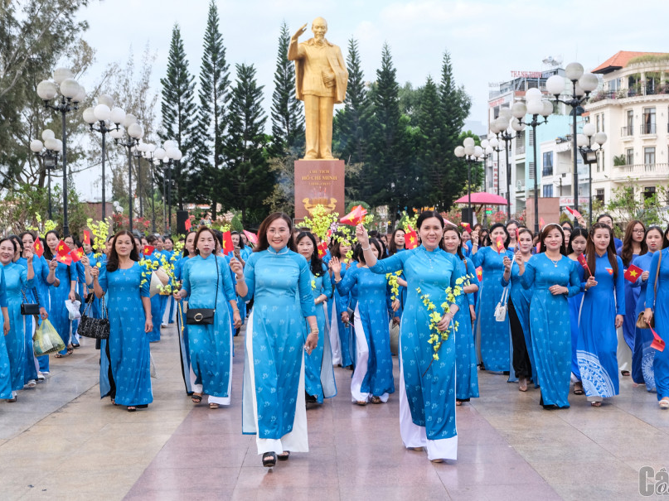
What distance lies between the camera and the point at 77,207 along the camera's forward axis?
1002 inches

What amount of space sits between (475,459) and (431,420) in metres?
0.40

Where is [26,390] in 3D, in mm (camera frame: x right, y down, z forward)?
(-2900, 1318, 7241)

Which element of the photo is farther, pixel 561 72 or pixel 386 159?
pixel 561 72

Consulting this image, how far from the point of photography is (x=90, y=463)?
4774 millimetres

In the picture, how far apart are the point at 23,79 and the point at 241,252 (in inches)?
957

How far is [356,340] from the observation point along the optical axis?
267 inches

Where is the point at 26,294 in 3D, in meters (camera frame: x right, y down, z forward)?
(-2.93, 0.42, 7.32)

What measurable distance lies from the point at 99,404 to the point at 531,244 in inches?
156

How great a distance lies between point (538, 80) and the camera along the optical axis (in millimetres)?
58037

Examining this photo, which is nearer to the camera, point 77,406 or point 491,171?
point 77,406

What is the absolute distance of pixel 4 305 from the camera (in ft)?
20.7

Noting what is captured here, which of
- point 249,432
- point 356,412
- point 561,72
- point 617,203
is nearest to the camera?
point 249,432

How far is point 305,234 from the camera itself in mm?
6375

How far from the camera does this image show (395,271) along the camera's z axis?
511cm

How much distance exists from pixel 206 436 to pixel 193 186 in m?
33.5

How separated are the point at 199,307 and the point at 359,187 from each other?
3386 centimetres

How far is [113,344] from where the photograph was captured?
21.0ft

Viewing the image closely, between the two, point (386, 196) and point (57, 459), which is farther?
point (386, 196)

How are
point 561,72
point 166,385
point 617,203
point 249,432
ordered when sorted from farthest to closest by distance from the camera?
1. point 561,72
2. point 617,203
3. point 166,385
4. point 249,432

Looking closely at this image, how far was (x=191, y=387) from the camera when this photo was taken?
22.4ft

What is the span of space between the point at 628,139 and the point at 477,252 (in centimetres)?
3970

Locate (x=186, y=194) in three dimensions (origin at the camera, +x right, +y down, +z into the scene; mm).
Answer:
(-7277, -2780, 38148)
